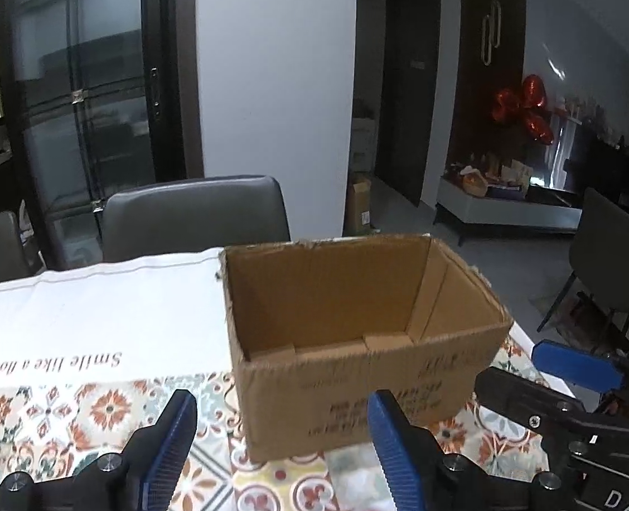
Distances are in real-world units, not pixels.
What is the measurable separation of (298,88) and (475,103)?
5.442 ft

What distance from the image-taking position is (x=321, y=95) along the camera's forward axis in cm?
124.6

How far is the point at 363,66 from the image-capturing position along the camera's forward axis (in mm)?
3261

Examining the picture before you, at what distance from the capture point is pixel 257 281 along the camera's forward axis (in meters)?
0.337

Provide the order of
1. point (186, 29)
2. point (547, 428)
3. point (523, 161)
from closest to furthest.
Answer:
1. point (547, 428)
2. point (186, 29)
3. point (523, 161)

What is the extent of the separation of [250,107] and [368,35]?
2.678 m

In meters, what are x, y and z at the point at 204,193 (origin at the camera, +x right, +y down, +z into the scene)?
(-0.211, -0.126, 0.640)

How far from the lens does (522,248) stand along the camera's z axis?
2.413 metres

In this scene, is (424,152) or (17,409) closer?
(17,409)

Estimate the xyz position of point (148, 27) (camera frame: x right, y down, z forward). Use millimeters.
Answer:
(-587, -905, 986)

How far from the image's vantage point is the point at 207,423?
312 millimetres

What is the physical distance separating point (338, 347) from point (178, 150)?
1172 millimetres

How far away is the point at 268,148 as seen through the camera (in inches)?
51.35

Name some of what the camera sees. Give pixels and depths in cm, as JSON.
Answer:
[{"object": "tablecloth", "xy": [74, 319], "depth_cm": 42.9}]

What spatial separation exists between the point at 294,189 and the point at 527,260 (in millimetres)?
1918

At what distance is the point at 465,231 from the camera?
236.6 centimetres

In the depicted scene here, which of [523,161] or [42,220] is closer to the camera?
[42,220]

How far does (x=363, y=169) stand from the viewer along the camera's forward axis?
3647 millimetres
